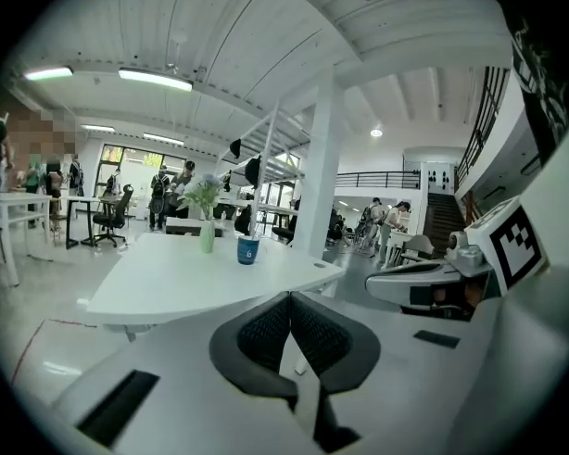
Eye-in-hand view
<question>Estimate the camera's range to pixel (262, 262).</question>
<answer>Depth: 56.2 centimetres.</answer>
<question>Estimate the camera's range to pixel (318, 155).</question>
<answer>Depth: 125.6 centimetres.</answer>
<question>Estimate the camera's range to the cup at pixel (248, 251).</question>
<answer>Depth: 48.4 centimetres.</answer>
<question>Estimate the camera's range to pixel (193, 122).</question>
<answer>Depth: 291.0 centimetres.</answer>
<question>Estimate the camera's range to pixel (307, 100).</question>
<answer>Depth: 169.8 centimetres.</answer>
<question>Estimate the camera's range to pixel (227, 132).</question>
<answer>Depth: 344.4 centimetres.</answer>
